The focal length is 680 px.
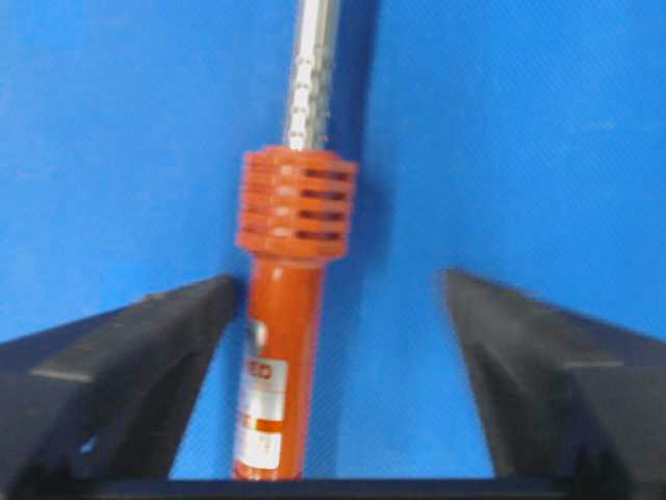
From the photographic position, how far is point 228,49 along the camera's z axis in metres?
0.155

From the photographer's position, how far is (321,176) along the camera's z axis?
14.0 centimetres

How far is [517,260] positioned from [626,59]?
0.180ft

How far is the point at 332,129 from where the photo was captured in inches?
6.32

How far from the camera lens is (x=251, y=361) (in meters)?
0.161

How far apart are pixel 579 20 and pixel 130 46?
4.15 inches

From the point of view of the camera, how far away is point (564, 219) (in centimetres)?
16.6

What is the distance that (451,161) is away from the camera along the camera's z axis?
16.4cm

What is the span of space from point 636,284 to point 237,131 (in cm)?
10.4

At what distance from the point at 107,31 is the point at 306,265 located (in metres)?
0.069

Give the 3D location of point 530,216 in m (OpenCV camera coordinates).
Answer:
(0.049, -0.011, 0.166)

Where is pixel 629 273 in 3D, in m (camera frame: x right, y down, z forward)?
(0.074, 0.003, 0.167)

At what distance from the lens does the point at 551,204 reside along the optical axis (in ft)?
0.543

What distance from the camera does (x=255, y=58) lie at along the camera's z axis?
0.155m

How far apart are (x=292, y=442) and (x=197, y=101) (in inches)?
3.27

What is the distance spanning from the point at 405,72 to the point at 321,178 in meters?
0.042

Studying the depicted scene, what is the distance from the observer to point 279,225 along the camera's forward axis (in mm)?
133

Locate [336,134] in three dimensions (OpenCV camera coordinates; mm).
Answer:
(2, -30, 161)
